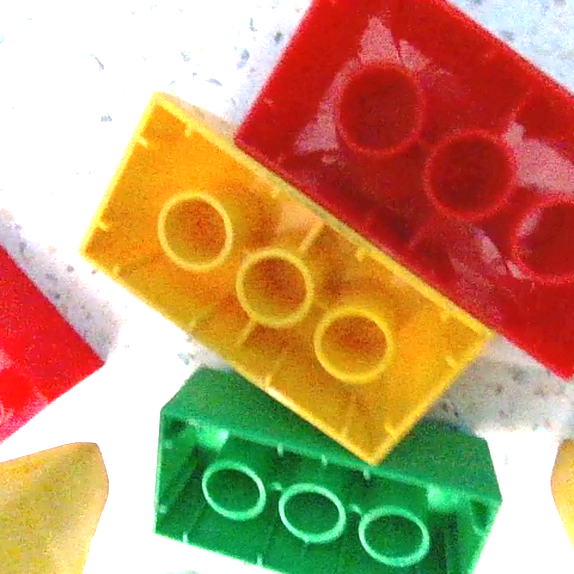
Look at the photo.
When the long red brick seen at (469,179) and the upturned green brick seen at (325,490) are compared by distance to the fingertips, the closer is the upturned green brick.
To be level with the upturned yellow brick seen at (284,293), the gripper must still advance 0.7 centimeters.
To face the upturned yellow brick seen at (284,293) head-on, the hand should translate 0.8 centimeters to the left and 3.5 centimeters up.
